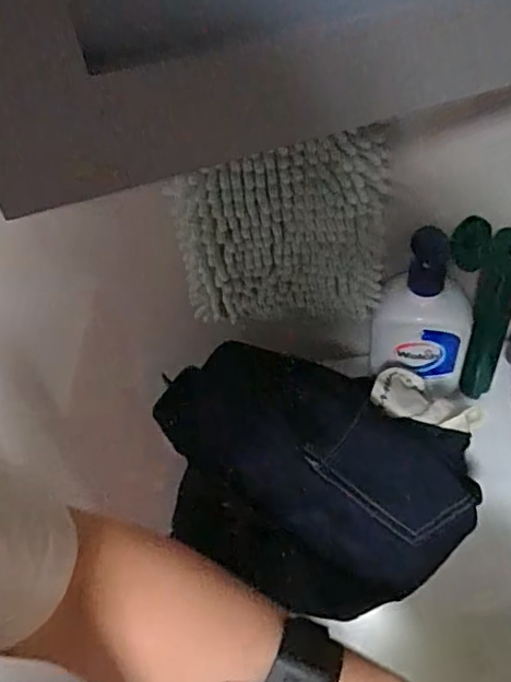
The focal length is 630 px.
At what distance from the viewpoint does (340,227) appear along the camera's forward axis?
0.458m

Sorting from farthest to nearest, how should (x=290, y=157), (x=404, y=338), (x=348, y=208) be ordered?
(x=404, y=338), (x=348, y=208), (x=290, y=157)

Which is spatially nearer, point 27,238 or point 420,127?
point 420,127

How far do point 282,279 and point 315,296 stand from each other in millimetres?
35

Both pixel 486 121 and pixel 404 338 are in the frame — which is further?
pixel 404 338

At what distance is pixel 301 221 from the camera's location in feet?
1.478

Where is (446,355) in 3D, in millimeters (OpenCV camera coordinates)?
(172, 13, 557)

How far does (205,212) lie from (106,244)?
9.1 cm

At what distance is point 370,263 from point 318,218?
0.224 ft

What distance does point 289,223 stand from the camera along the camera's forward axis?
452mm

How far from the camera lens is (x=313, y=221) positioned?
452mm

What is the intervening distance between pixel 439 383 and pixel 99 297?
32.4 centimetres

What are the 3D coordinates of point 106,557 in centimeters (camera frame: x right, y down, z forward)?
(-7.9, 11.5, 34.4)

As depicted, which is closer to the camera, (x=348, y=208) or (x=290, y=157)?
(x=290, y=157)

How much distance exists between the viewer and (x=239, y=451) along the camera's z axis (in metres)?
0.531

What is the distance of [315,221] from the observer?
0.451 metres

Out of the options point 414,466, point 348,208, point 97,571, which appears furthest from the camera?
point 414,466

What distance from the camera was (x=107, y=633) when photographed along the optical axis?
33.7 centimetres

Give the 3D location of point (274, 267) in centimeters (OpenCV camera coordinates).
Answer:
(1.5, -5.7, 48.5)

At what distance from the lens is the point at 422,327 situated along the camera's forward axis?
0.531 meters

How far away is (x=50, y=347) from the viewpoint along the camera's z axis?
60.1 centimetres

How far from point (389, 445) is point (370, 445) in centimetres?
1.5

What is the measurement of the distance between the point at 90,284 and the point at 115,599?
274 mm
